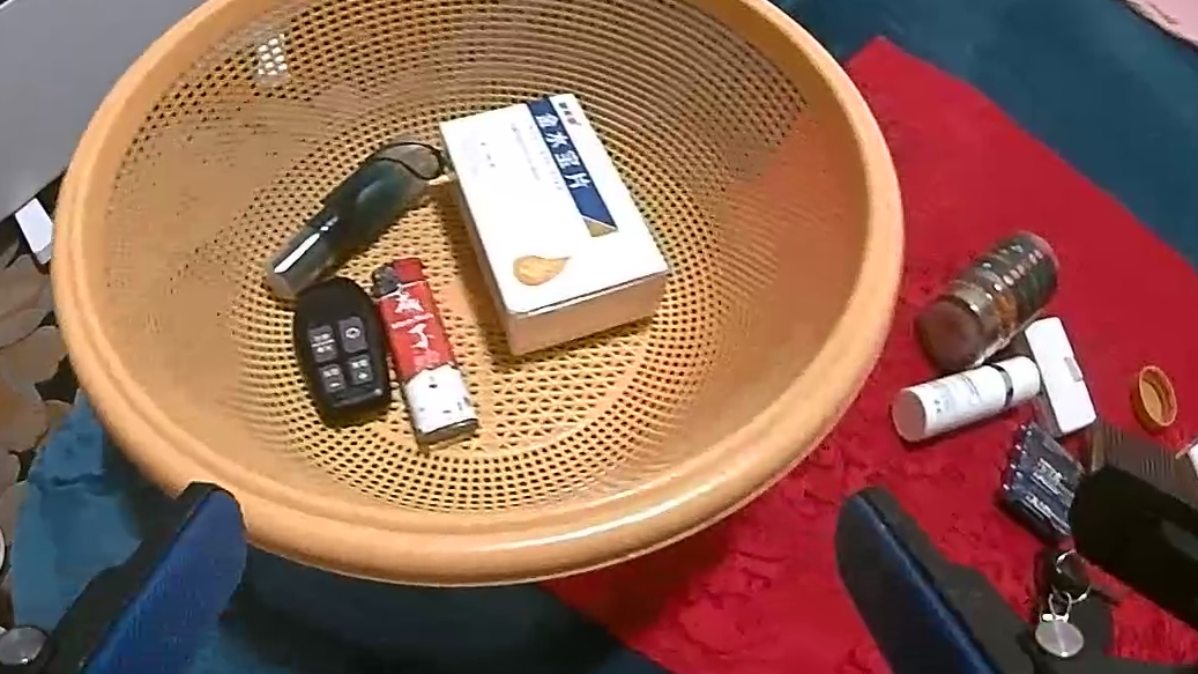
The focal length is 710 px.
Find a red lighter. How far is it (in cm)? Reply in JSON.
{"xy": [424, 353], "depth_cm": 26.2}
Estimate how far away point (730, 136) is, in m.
0.285
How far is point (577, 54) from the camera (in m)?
0.310
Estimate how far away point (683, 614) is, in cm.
22.6
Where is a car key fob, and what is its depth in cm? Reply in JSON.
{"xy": [343, 358], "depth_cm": 25.9}
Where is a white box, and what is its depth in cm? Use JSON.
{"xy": [551, 226], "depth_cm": 27.0}
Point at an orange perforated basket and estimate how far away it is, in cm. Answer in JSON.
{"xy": [181, 434], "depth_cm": 14.4}
